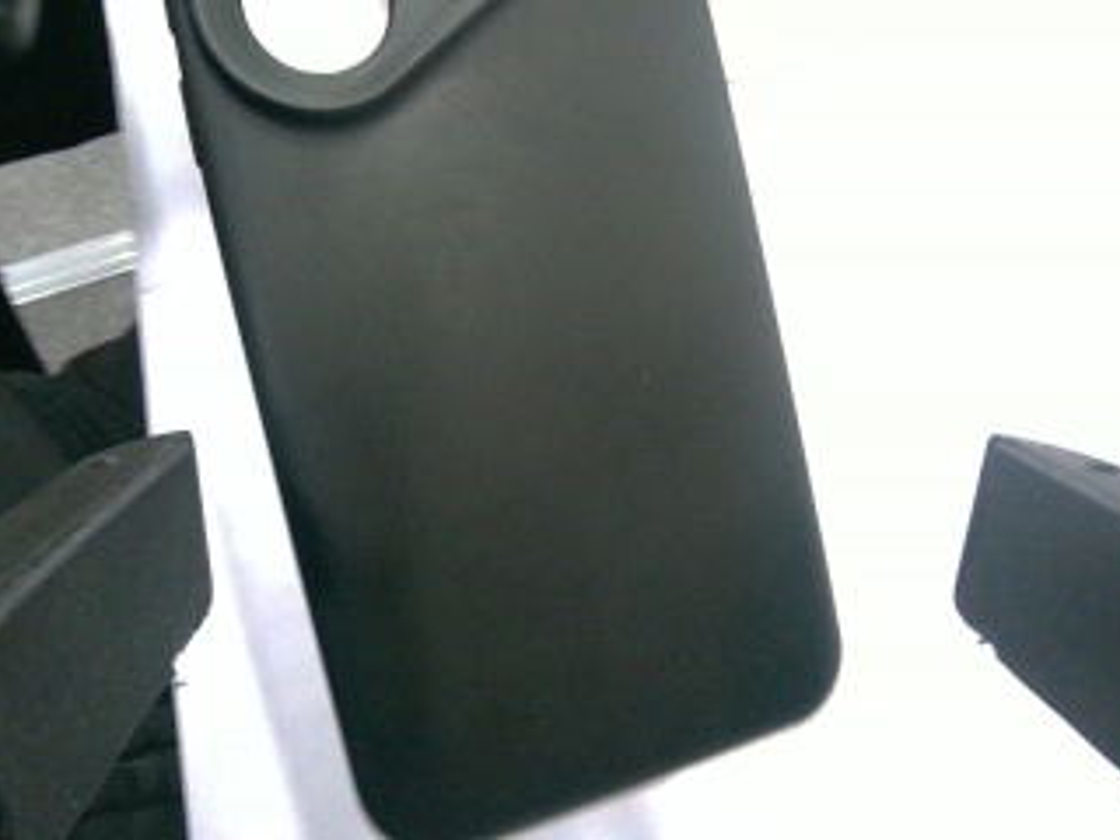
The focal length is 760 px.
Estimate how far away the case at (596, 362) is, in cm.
10.6
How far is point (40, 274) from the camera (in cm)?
128.3
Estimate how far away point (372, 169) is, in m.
0.099
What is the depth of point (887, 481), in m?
0.218
